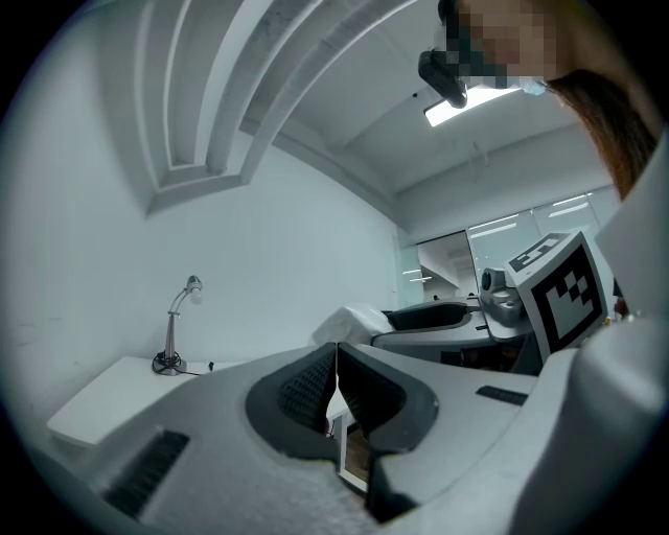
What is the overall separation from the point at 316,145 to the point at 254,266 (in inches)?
67.02

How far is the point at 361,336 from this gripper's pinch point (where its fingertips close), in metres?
0.032

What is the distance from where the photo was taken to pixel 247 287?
830mm

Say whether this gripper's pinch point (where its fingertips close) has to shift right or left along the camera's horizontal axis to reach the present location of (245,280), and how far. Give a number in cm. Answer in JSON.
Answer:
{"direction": "left", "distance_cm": 52.4}

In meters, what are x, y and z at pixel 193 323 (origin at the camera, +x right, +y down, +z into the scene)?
(-0.710, 0.287, 0.609)

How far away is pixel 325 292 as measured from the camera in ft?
3.914

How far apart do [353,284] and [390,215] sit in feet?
5.407

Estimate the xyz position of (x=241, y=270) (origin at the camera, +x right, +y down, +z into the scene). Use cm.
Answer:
(-53.6, 2.2, 82.9)

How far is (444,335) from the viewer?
0.099 metres

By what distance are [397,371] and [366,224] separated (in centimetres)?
181.1

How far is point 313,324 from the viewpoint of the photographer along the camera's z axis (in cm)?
106.3

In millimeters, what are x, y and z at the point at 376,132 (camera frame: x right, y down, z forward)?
(573, -1863, 1761)

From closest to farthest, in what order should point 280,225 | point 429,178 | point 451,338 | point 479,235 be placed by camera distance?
point 451,338 < point 280,225 < point 479,235 < point 429,178

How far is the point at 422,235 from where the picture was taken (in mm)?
2455

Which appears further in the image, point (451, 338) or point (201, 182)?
point (201, 182)

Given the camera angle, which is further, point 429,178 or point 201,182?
point 429,178

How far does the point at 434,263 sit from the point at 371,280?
276.7 centimetres

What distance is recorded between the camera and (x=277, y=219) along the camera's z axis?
3.400ft

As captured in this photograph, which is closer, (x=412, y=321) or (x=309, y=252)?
(x=412, y=321)

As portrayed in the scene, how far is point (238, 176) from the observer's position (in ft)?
2.921

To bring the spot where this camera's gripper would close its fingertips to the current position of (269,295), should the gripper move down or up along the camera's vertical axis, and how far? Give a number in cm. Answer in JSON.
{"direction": "down", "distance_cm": 12.2}

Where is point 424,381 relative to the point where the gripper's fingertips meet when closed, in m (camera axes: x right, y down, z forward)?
(0.030, -0.005, -0.057)

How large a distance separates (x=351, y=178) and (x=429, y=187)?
151.3cm

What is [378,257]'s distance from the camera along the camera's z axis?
179.8 cm

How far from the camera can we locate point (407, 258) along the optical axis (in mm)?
2281

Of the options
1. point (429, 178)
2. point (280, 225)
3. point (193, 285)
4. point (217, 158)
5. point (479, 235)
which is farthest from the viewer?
point (429, 178)

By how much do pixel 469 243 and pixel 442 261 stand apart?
1884 mm
